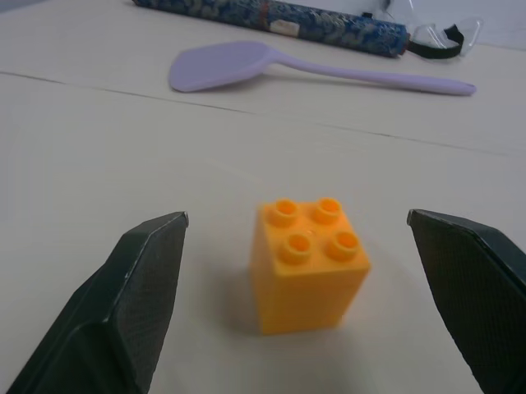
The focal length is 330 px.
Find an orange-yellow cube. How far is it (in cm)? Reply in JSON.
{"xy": [309, 264], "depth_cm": 9.9}
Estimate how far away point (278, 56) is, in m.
0.307
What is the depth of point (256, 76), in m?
0.297
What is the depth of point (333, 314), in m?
0.115
